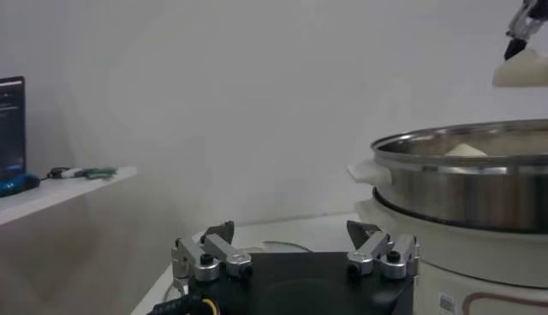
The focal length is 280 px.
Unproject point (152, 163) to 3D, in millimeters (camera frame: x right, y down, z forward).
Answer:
(-334, 10, 756)

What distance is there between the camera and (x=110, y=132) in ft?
2.448

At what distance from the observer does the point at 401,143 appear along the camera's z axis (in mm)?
473

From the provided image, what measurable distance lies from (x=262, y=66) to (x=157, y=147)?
0.350 metres

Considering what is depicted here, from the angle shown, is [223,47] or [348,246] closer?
[348,246]

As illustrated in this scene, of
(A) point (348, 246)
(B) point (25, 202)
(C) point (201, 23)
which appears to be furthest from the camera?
(C) point (201, 23)

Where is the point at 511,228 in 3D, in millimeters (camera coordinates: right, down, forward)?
(212, 61, 252)

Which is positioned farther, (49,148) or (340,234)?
(49,148)

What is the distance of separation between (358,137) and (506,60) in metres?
0.334

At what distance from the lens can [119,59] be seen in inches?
28.13

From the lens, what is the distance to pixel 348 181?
74.4 cm

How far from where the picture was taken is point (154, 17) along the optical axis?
2.272ft

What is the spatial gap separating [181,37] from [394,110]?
1.845 ft

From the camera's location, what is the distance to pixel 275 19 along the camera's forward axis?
2.232 ft

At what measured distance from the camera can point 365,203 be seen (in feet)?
1.327

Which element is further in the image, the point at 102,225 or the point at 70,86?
the point at 102,225

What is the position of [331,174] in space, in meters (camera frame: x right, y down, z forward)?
(0.145, 0.037, 0.743)

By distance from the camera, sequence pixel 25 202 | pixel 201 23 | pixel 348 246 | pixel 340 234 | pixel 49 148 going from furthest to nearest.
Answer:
1. pixel 49 148
2. pixel 201 23
3. pixel 340 234
4. pixel 348 246
5. pixel 25 202

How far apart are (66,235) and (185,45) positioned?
636 mm

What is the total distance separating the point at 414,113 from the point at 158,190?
0.702 m

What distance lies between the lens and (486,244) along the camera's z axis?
10.50 inches

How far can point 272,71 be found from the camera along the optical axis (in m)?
0.703

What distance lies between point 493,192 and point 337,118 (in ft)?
1.586
